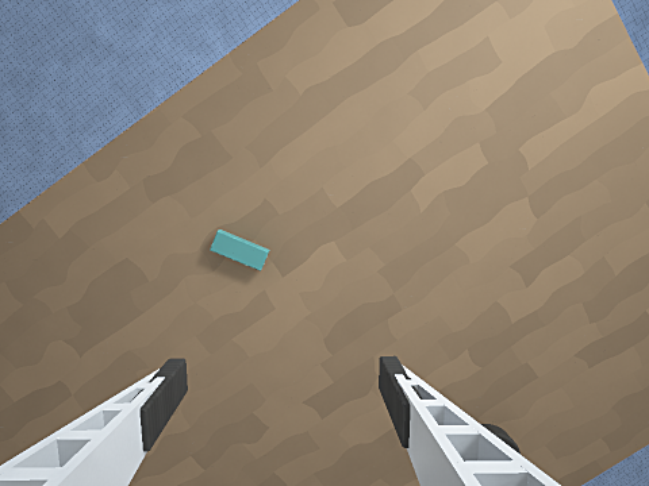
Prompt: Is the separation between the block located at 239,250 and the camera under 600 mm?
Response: yes

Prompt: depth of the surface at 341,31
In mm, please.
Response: Roughly 364 mm from the viewpoint.

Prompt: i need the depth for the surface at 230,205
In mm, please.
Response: About 378 mm from the camera.

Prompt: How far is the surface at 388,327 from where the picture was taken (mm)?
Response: Estimated at 418 mm.

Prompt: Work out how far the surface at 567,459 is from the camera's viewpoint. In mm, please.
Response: I'd say 469 mm.

